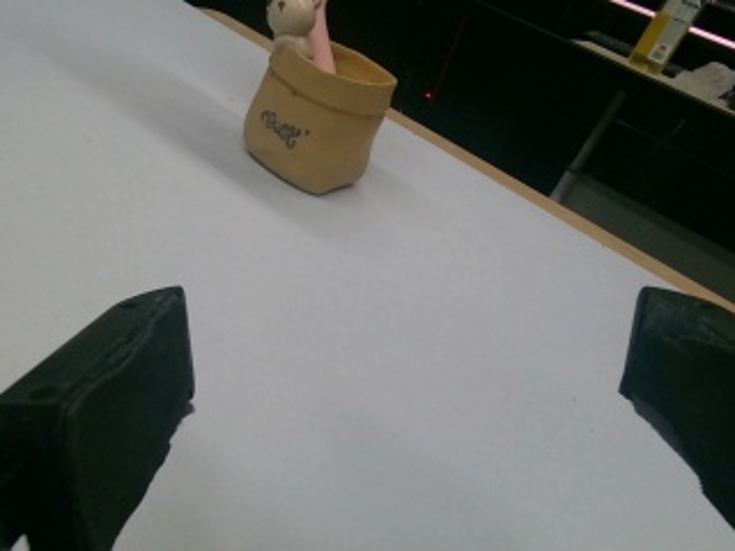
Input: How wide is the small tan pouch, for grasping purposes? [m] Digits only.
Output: 0.076
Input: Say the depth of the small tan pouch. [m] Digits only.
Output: 0.292
